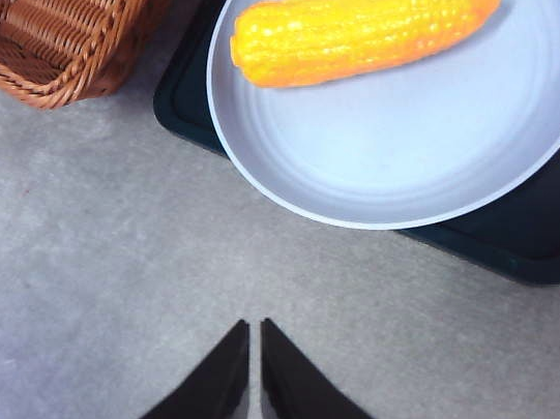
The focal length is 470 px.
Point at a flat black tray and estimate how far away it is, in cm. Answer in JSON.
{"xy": [523, 233], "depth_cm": 23.1}
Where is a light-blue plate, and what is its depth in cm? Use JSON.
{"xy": [400, 149], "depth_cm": 25.5}
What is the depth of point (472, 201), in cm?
21.8
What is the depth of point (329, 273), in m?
0.261
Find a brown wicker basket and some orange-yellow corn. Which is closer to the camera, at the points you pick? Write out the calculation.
Brown wicker basket: pixel (27, 36), depth ≈ 36.4 cm
Orange-yellow corn: pixel (361, 28), depth ≈ 23.7 cm
Comparison: 23.7 < 36.4
Closer: orange-yellow corn
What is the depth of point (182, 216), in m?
0.297
